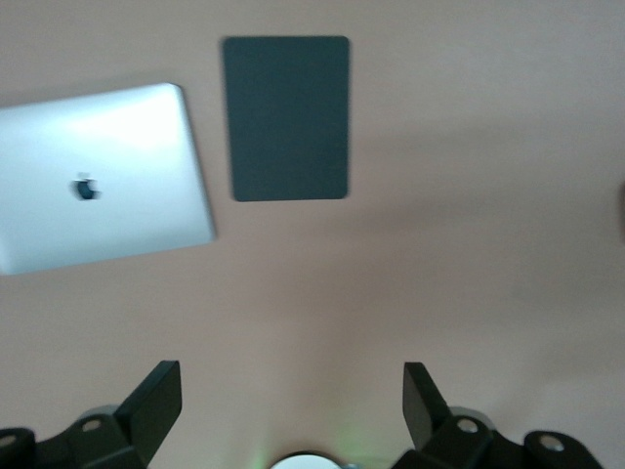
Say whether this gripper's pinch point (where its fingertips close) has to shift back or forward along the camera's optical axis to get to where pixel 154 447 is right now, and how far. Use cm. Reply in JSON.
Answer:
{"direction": "back", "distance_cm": 3.9}

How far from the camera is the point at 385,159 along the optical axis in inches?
20.70

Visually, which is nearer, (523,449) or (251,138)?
(523,449)

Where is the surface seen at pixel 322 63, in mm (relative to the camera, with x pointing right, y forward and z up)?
(9, 483, 224)

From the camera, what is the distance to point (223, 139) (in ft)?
1.646

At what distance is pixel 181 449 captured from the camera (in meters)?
0.649

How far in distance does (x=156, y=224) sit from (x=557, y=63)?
586 mm

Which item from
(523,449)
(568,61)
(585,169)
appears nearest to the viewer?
(523,449)

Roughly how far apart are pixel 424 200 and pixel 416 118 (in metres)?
0.115

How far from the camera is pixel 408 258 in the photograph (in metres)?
0.573

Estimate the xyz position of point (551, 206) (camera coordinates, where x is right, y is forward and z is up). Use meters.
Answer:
(0.355, 0.566, 0.048)

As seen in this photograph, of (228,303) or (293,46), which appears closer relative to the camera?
(293,46)

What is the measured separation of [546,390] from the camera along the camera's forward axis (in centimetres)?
66.9

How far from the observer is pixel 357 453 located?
681mm

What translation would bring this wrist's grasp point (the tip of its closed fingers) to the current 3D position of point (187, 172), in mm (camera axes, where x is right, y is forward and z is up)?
(-160, 337, 150)

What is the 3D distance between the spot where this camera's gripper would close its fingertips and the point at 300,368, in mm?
477

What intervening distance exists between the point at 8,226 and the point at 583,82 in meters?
0.809

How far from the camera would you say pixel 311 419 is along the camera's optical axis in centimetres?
65.0

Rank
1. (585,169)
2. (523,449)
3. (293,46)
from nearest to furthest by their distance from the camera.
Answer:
(523,449)
(293,46)
(585,169)

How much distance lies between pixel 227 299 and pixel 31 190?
0.297 m

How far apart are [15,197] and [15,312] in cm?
17.6

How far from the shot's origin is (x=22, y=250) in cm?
52.1

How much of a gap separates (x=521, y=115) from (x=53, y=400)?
831 mm

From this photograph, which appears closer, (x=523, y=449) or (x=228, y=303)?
(x=523, y=449)

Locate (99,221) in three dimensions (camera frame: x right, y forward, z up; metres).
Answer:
(-0.296, 0.514, 0.024)

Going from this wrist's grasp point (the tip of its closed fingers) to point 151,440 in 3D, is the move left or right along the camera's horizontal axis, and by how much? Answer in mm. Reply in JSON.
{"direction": "left", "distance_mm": 45}

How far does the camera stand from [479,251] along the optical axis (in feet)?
1.898
